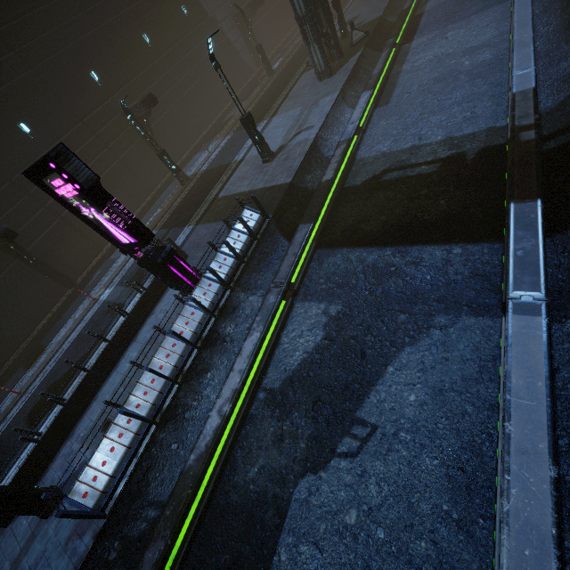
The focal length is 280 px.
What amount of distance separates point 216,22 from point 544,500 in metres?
37.9

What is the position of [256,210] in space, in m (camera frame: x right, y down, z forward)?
(-1.22, -3.13, 11.98)

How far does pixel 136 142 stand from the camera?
853 inches

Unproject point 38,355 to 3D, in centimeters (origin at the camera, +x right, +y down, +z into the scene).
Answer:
(-1285, 370, 1488)

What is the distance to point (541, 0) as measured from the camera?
14.0 m

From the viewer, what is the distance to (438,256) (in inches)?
334

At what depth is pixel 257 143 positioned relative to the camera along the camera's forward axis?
48.4 ft

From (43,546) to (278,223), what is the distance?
12.4 meters

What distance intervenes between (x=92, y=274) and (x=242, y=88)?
24153 millimetres

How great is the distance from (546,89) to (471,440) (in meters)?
12.5

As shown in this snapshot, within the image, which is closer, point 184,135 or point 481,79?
point 481,79

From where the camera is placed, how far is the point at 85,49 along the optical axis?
61.5 ft

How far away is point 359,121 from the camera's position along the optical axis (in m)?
14.3

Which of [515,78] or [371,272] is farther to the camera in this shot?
[515,78]

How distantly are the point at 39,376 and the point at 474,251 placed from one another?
18.6 metres

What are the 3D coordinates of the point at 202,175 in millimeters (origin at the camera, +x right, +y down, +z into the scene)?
(-5637, -7526, 19500)

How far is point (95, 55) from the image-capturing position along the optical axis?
1944cm

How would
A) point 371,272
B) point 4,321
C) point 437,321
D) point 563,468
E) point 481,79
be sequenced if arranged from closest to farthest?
point 563,468
point 437,321
point 371,272
point 481,79
point 4,321

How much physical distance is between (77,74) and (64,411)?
2103 cm

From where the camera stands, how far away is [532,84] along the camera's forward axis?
9859mm

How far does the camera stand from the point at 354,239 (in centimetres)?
1054

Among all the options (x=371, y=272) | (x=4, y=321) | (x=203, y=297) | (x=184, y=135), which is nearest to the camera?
(x=371, y=272)

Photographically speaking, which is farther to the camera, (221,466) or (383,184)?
(383,184)
